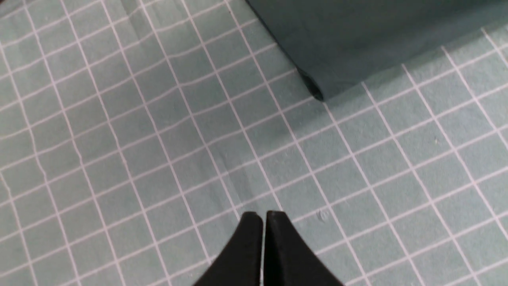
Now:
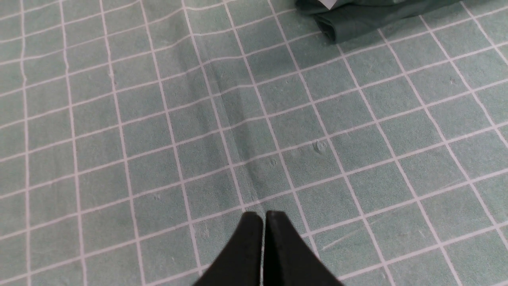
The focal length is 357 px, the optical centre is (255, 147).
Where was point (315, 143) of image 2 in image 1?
[318, 213]
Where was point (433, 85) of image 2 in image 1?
[419, 147]
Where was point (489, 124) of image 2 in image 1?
[469, 181]
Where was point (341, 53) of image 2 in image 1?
[333, 120]
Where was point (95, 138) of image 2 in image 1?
[125, 227]
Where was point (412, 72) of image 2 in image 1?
[400, 134]
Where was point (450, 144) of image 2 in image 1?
[435, 204]
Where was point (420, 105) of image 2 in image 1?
[408, 167]
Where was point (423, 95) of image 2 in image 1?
[411, 156]
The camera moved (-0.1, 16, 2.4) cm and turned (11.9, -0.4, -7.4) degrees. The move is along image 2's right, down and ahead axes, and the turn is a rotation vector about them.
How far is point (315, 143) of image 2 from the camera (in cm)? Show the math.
In image 1: (318, 213)
Lens distortion: small
With the camera's turn undone = (318, 213) rotated by (-11.9, 0.4, 7.4) degrees = (310, 302)
Parallax in y = 302 - 143 = 159 px
Pixels from centre = 302 - 147 = 155 px
Depth = (focal length * move down - pixels from centre * move ahead) / parallax = (357 * 16 - 155 * 2.4) / 159 = (5712 - 372) / 159 = 5340 / 159 = 33.6 cm
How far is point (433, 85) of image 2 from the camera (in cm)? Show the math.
In image 1: (419, 147)
Lens distortion: small
With the camera's turn undone = (419, 147) rotated by (-11.9, 0.4, 7.4) degrees = (420, 244)
Parallax in y = 244 - 85 = 159 px
Pixels from centre = 244 - 147 = 97 px
Depth = (focal length * move down - pixels from centre * move ahead) / parallax = (357 * 16 - 97 * 2.4) / 159 = (5712 - 232.8) / 159 = 5479.2 / 159 = 34.5 cm
